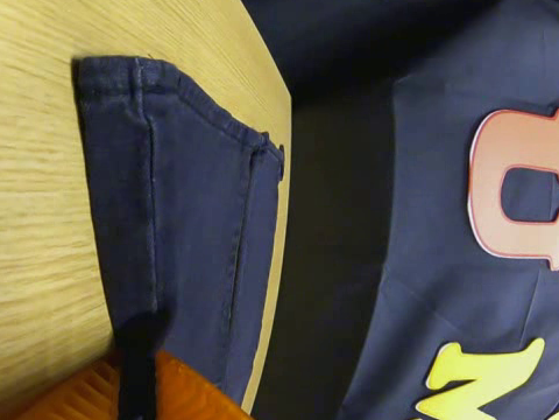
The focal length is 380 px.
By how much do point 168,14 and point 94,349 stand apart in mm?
171

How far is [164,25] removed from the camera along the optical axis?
14.7 cm

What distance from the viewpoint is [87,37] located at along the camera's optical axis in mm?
95

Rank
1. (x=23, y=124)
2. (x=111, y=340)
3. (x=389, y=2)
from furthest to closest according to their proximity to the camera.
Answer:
(x=389, y=2) → (x=111, y=340) → (x=23, y=124)

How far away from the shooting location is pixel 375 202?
613 millimetres

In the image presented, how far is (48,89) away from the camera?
0.082 m

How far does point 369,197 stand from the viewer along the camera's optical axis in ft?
2.025

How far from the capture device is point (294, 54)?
0.664 metres

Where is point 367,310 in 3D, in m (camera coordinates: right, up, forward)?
(0.165, -0.193, 0.627)

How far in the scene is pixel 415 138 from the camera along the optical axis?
1.958 ft

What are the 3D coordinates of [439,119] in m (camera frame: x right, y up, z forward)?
(0.292, 0.167, 0.595)

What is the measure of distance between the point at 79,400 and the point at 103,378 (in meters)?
0.017

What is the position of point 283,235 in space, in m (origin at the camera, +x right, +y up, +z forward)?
(0.008, -0.049, 0.651)

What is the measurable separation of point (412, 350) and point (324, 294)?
217 mm

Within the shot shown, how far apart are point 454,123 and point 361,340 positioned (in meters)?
0.450

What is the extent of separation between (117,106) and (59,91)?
20 millimetres

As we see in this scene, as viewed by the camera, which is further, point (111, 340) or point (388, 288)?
point (388, 288)

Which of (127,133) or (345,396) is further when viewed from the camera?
(345,396)

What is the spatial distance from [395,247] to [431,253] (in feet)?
0.231

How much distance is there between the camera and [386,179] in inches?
23.84

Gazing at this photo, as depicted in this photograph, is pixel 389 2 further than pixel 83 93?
Yes

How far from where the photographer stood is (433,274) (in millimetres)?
609

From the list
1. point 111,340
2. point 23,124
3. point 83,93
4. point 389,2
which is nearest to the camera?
point 23,124
